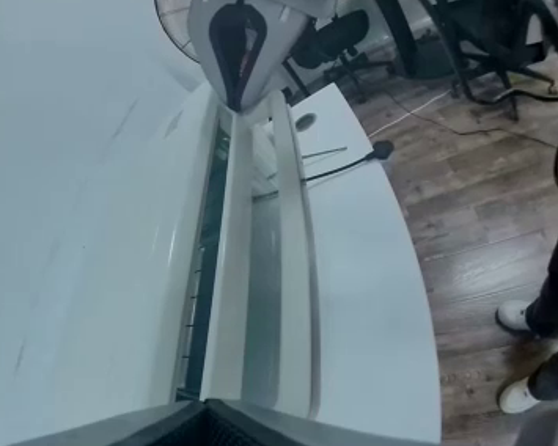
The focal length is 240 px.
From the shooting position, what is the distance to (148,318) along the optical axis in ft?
0.391

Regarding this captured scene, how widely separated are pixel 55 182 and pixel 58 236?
0.538ft

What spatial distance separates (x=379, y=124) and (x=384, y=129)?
2.53 inches

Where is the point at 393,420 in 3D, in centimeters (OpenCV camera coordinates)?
(15.5, 21.6, 22.2)

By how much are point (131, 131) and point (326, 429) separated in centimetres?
102.0

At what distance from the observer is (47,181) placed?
45.0 centimetres

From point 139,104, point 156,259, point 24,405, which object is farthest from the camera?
point 139,104

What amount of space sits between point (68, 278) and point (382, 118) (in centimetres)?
188.4

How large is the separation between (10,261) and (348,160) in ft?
2.410

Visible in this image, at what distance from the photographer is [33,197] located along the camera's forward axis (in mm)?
401

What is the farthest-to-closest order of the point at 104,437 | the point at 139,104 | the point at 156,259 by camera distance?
the point at 139,104
the point at 156,259
the point at 104,437

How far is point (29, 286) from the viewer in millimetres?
310

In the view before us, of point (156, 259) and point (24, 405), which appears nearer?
point (156, 259)

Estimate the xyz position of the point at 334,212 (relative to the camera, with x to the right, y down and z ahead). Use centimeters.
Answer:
(9.5, -1.9, 43.5)

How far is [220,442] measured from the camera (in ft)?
0.225

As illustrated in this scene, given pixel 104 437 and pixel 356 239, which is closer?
pixel 104 437

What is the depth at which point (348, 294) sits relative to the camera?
34.3 centimetres

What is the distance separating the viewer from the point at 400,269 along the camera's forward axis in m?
0.331

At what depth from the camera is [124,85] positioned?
2.927ft

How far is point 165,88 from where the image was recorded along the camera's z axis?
1.147 meters

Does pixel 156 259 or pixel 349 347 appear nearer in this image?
pixel 156 259

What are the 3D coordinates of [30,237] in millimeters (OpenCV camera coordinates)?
(-550, -6, 357)

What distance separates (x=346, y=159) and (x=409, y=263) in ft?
0.789
